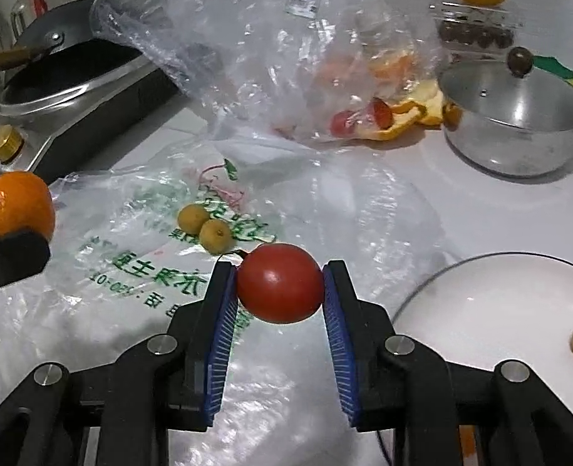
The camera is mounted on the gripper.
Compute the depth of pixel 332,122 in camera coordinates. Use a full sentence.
Pixel 332,122 sits 37.4 cm from the camera.
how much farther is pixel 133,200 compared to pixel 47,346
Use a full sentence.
In this image, pixel 133,200 is behind pixel 47,346 by roughly 10.6 cm.
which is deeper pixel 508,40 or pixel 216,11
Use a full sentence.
Between pixel 508,40 and pixel 216,11, the more distant from the lens is pixel 508,40.
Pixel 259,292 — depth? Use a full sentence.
Measured from the camera, pixel 259,292 is 11.4 cm away.
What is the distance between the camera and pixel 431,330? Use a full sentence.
Measured from the camera, pixel 431,330 is 22.0 cm away.
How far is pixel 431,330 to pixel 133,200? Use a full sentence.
The distance of pixel 431,330 from pixel 133,200 is about 28.2 cm.
